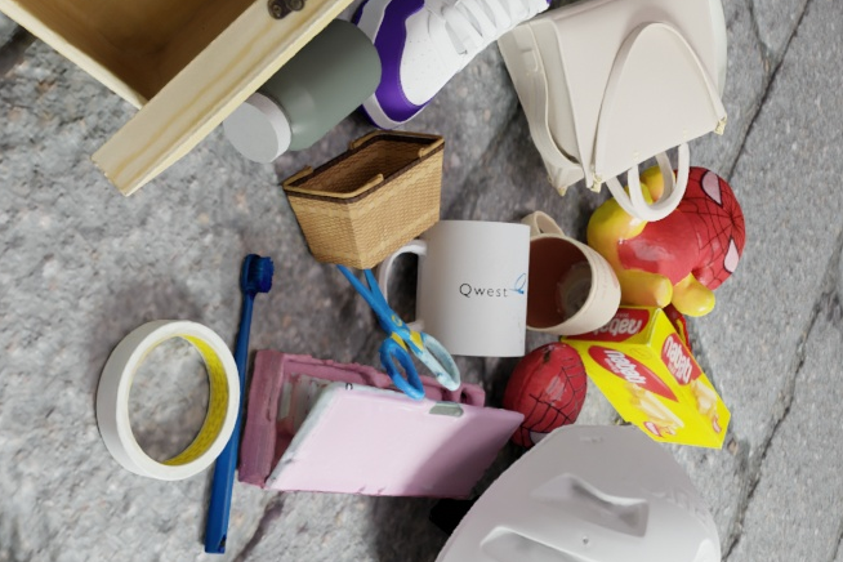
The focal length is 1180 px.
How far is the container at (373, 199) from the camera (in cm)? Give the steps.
Edge pixels: (281, 187), (441, 187)
True size across the line of sight ≈ 11.0 cm
Apparent size = 441 - 281 = 160 px
Distance = focal length × true size / apparent size = 1180 × 11.0 / 160 = 81.1 cm
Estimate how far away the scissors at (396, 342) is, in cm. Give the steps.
Edge pixels: (338, 265), (453, 392)
True size across the line of sight ≈ 11.9 cm
Apparent size = √((453 - 338)² + (392 - 265)²) = 171 px
Distance = focal length × true size / apparent size = 1180 × 11.9 / 171 = 82.1 cm
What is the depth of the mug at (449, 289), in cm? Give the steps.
Edge pixels: (379, 282), (528, 282)
True size across the line of sight ≈ 11.1 cm
Apparent size = 528 - 379 = 149 px
Distance = focal length × true size / apparent size = 1180 × 11.1 / 149 = 87.9 cm
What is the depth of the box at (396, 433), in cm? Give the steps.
Edge pixels: (249, 383), (519, 426)
True size across the line of sight ≈ 19.1 cm
Apparent size = √((519 - 249)² + (426 - 383)²) = 273 px
Distance = focal length × true size / apparent size = 1180 × 19.1 / 273 = 82.6 cm
